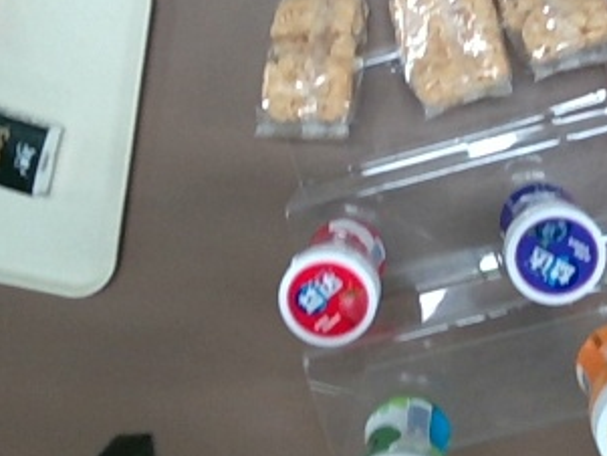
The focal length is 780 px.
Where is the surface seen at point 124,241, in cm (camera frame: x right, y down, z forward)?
(-13.6, 0.9, 64.0)

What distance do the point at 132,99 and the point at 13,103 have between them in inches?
3.63

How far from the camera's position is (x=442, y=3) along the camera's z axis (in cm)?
51.7

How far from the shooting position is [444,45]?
51.8 cm

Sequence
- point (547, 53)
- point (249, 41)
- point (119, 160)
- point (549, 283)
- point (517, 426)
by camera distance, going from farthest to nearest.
point (119, 160)
point (249, 41)
point (547, 53)
point (517, 426)
point (549, 283)

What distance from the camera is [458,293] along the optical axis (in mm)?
594

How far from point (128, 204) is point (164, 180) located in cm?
3.5

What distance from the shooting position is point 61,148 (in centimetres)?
62.9

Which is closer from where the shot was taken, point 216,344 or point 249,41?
point 249,41

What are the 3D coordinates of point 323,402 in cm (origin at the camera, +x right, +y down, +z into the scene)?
(1.8, 13.4, 61.8)

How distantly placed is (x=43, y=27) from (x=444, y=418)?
408mm

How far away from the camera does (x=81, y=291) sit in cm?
65.2

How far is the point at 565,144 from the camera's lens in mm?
550

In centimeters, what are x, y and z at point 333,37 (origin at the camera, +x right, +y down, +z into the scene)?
(2.1, -13.2, 53.4)

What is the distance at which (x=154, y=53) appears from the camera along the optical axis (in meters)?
0.599

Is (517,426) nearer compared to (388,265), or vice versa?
(517,426)

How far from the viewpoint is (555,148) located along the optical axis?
55.3 centimetres

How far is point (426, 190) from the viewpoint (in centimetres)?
58.1

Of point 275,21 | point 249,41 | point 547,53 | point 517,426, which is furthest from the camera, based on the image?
point 249,41

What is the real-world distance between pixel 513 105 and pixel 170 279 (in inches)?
11.76

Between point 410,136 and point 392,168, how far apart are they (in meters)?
0.028

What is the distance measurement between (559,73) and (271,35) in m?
0.208

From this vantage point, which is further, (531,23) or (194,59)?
(194,59)
